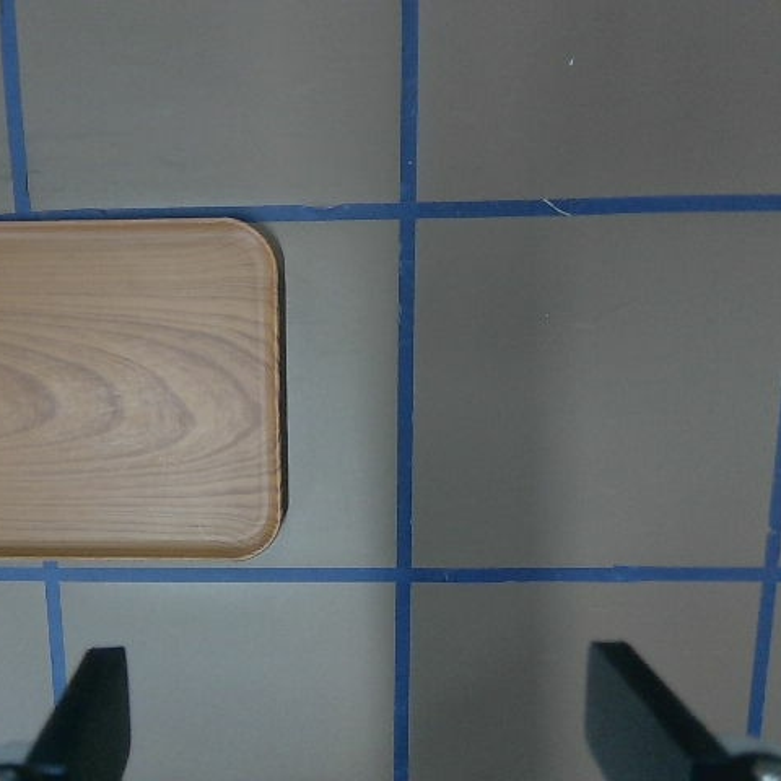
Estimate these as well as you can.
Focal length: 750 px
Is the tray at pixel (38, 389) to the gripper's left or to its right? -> Left, no doubt.
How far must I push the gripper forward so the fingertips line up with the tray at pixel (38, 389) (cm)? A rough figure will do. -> About 34 cm along the axis.
